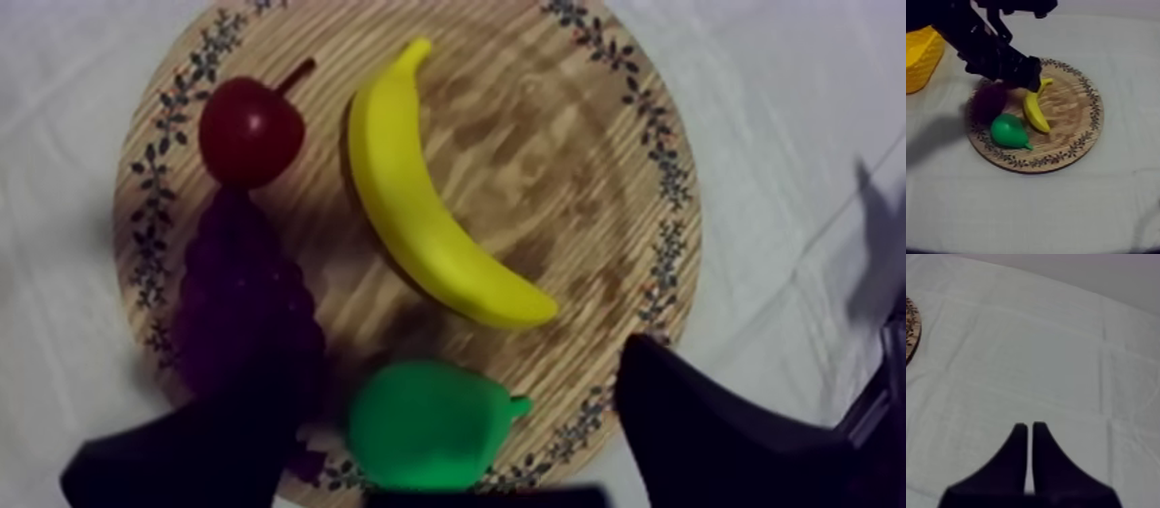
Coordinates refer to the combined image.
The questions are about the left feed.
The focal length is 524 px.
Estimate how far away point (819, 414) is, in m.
0.336
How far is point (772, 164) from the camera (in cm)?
31.8
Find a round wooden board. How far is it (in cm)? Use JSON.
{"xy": [608, 177], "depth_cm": 28.6}
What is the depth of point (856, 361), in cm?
34.4
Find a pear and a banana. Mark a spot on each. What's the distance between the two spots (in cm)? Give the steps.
Pear: pixel (425, 423), depth ~ 21.9 cm
Banana: pixel (432, 216), depth ~ 23.8 cm
Gap in the image plane ~ 9.1 cm
Depth gap = 23.8 - 21.9 = 1.9 cm
Total distance = sqrt(gap in the image plane**2 + depth gap**2) = sqrt(9.1**2 + 1.9**2) = 9.3 cm
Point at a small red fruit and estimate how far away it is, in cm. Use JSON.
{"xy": [248, 131], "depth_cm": 21.2}
